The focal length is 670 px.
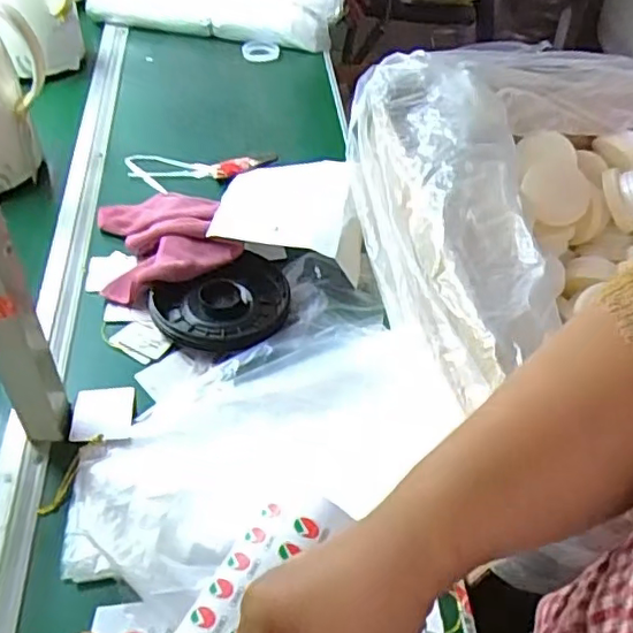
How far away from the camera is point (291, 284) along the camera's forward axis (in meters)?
0.74

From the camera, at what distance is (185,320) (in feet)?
2.28

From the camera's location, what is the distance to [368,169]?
0.78m

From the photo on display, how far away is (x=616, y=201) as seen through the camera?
0.91 m

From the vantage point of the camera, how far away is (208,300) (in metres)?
0.70

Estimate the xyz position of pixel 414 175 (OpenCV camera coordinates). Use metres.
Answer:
(0.100, -0.144, 0.687)

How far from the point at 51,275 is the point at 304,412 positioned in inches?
14.59

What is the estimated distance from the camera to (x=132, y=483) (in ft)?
1.83

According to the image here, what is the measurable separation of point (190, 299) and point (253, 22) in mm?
648

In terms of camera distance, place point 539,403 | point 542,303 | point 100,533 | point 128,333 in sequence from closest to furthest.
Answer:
point 539,403
point 100,533
point 542,303
point 128,333

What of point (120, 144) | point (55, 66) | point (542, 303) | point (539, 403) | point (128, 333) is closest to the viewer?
point (539, 403)

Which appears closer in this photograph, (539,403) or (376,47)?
(539,403)

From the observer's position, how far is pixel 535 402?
0.993ft

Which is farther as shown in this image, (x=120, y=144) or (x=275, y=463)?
(x=120, y=144)

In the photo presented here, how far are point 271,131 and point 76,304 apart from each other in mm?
408

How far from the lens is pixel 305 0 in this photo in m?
1.15

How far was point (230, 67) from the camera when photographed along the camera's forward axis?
3.613 feet

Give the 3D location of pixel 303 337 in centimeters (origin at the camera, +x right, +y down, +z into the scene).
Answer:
(-1.3, 2.1, 66.9)

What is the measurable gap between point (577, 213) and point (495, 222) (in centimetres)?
30.0

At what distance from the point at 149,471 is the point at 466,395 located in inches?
10.63

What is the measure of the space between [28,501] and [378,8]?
1.91m

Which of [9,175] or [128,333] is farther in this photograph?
[9,175]

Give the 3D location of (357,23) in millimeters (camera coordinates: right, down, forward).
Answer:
(126, -902, 2077)
